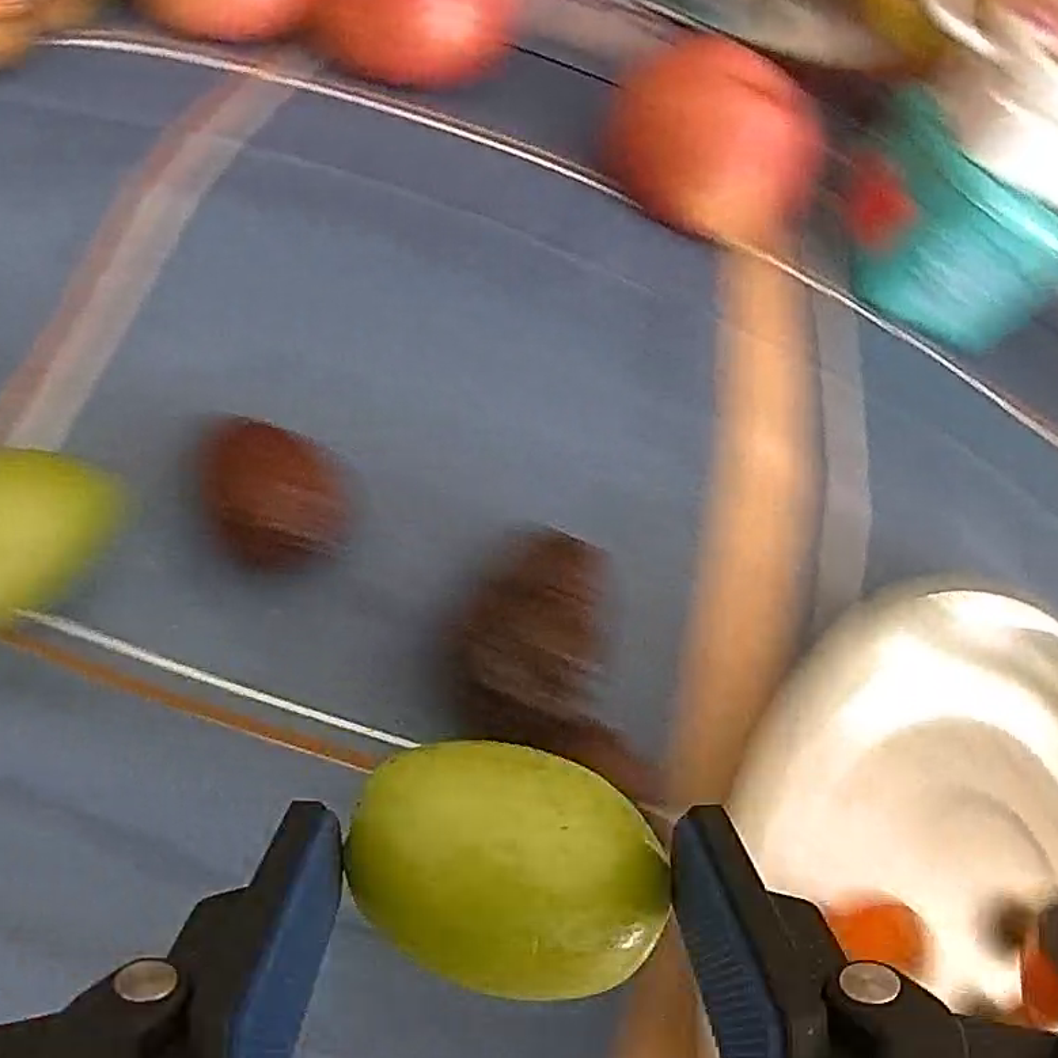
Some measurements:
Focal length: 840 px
(1) From the viewpoint of someone facing the lens, which side is the dark brown round fruit @ (275, 495) on when compared to the green fruit @ (508, 868), right or left?
Solution: Right.
(2) If the dark brown round fruit @ (275, 495) were moved halfway toward the green fruit @ (508, 868), would it then be left of the green fruit @ (508, 868) in the camera's view?
Solution: Yes.
(3) Of the statements the dark brown round fruit @ (275, 495) is nearer or the green fruit @ (508, 868) is nearer, regarding closeness to the lens, which one is an error?
Solution: The dark brown round fruit is nearer.
